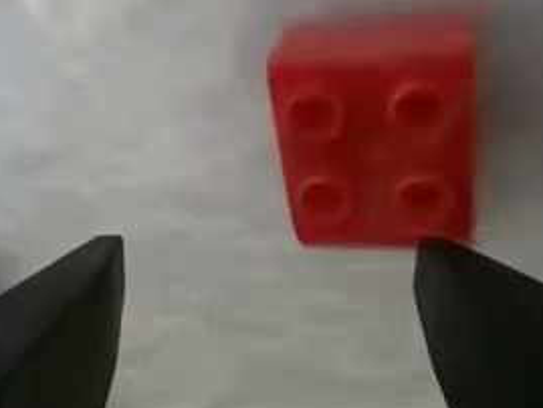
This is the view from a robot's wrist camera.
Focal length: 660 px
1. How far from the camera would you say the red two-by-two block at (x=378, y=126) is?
11.2 centimetres from the camera.
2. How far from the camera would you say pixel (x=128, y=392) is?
20.8 centimetres from the camera.
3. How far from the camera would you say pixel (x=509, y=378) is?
8.2 centimetres from the camera.
